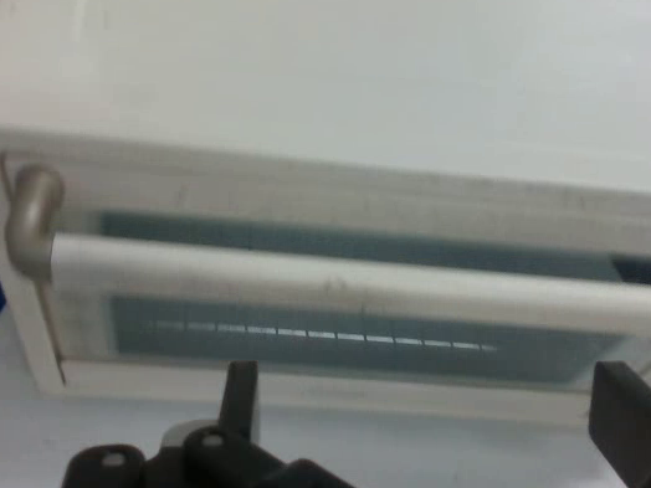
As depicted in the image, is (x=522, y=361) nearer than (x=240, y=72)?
No

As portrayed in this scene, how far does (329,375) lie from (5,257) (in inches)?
10.06

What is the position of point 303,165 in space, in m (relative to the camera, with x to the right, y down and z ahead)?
(-0.010, -0.036, 0.343)

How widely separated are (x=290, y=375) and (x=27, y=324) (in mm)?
187

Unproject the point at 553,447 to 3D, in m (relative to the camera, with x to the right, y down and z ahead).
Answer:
(0.178, 0.160, 0.600)

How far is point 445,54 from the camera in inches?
15.22

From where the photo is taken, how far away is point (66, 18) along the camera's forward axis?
348mm

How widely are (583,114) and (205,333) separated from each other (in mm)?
306

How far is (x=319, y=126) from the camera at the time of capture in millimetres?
349

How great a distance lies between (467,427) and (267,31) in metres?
0.365

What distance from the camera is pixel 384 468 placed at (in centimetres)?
56.7

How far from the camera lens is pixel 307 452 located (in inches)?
22.19

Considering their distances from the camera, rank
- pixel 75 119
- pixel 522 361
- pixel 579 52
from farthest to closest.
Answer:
1. pixel 522 361
2. pixel 579 52
3. pixel 75 119

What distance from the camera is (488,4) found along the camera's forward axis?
16.24 inches

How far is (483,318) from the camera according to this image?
1.150 feet

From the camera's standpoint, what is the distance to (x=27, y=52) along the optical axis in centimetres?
33.5

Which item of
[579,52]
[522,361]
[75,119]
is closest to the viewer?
[75,119]

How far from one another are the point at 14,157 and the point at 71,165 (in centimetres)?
2.4

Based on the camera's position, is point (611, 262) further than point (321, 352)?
No

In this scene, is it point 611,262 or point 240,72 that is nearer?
point 240,72

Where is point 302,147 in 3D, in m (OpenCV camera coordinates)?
(-0.010, -0.044, 0.341)

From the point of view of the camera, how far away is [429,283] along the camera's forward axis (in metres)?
0.336

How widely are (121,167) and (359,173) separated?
0.109m
